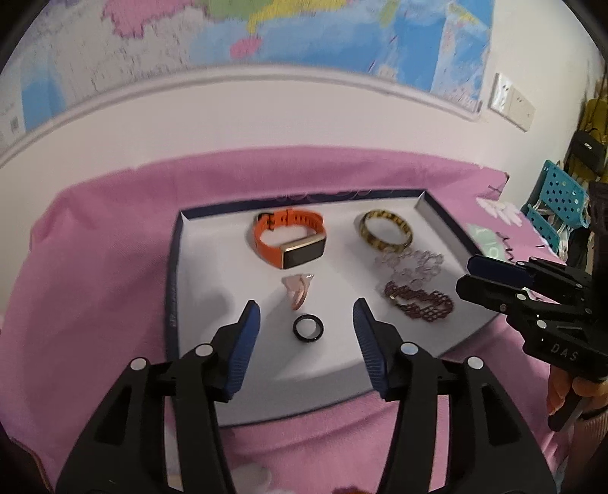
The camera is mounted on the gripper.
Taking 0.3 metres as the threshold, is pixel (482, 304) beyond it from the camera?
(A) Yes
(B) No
B

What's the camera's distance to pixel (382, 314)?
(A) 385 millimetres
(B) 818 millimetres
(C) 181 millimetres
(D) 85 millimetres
C

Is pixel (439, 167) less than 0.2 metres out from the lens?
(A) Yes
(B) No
B

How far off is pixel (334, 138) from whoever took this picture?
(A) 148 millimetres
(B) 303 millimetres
B

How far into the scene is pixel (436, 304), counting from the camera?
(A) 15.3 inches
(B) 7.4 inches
B

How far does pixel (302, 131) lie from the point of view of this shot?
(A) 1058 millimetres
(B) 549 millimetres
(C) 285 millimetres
C

